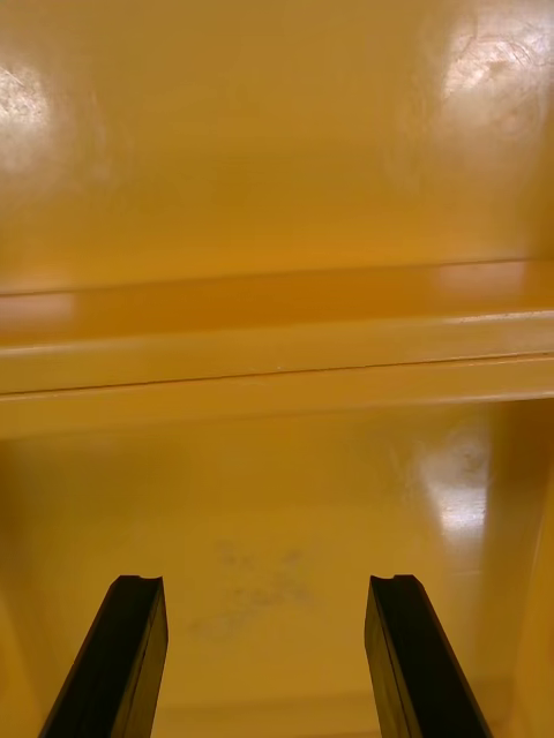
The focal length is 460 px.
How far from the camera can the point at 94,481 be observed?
0.225 metres

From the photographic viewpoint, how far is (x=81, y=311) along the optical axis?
16.4cm

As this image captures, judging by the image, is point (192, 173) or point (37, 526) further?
point (37, 526)

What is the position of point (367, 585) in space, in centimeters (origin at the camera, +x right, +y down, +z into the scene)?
(5.7, 12.3, 25.7)

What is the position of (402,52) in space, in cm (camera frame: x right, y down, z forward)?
(5.0, -11.7, 16.6)

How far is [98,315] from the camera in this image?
160 millimetres

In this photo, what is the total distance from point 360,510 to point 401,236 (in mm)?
139

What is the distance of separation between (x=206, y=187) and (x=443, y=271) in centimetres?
10.3

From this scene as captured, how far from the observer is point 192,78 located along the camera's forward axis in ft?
0.546

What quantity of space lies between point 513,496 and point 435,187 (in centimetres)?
16.5

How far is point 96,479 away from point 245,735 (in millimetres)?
213

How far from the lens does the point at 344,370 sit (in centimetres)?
14.3

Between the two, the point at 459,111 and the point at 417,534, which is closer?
the point at 459,111

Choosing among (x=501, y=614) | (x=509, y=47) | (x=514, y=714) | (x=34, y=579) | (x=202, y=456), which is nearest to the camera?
(x=509, y=47)

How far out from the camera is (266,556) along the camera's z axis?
24.7 cm

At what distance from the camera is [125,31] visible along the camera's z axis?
0.526 feet

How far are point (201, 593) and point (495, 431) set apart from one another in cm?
18.0

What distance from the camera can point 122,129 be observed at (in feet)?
0.563

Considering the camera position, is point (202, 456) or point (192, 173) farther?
point (202, 456)

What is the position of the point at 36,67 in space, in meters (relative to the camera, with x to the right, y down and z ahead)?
(-0.084, -0.109, 0.163)

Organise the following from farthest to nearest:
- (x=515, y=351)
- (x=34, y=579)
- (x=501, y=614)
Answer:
1. (x=501, y=614)
2. (x=34, y=579)
3. (x=515, y=351)

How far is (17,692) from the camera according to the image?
0.266 meters

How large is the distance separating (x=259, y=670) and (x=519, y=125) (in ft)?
1.039
